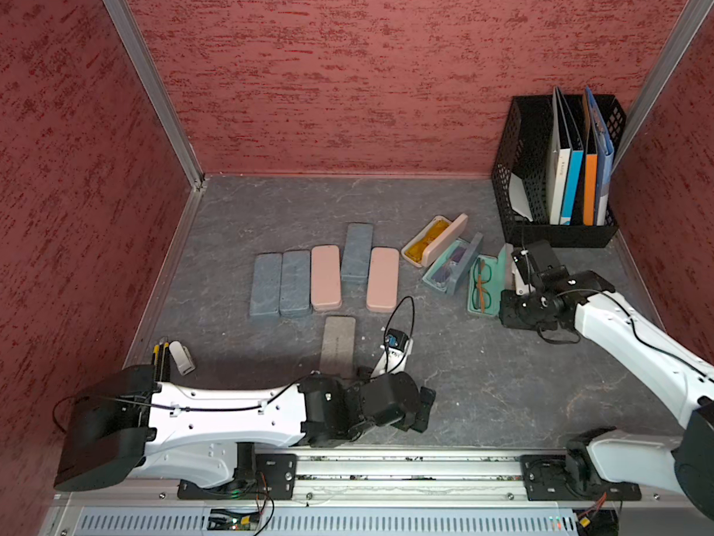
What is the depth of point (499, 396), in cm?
85.2
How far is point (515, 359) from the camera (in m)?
0.899
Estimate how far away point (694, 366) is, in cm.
46.5
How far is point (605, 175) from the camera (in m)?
0.900
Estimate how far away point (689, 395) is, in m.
0.440
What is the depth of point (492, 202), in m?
1.183
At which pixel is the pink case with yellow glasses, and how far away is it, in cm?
(435, 238), 99.3 cm
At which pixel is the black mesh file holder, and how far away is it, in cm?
(520, 177), 121.5 cm
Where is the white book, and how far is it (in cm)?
(558, 166), 89.7 cm
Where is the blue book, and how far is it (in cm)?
(605, 157), 85.9 cm
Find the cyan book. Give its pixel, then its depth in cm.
(572, 198), 96.4 cm
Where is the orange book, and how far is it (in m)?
(590, 165), 0.893 m
